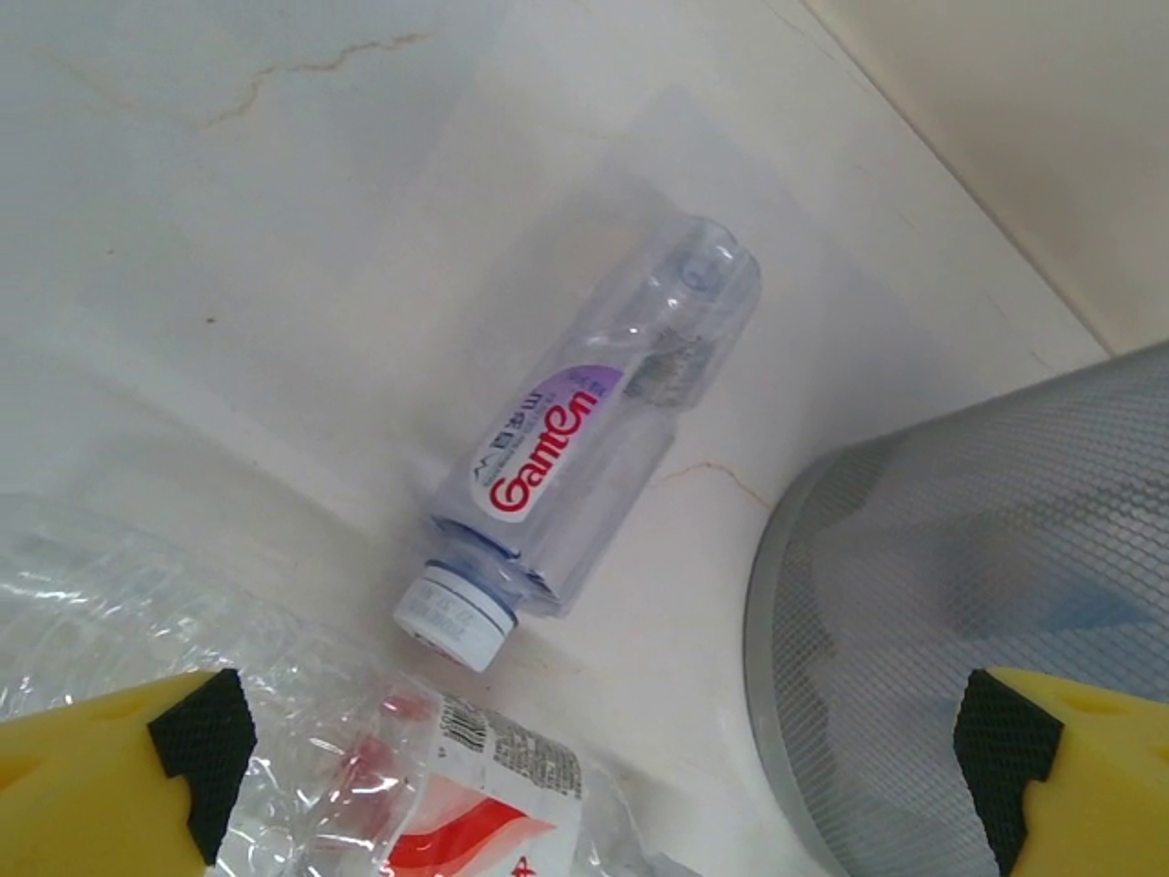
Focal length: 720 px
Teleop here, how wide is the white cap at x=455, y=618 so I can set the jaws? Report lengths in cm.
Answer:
2.0 cm
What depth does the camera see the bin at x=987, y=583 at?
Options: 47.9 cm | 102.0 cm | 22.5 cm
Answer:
22.5 cm
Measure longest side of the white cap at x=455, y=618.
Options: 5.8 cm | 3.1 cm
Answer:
3.1 cm
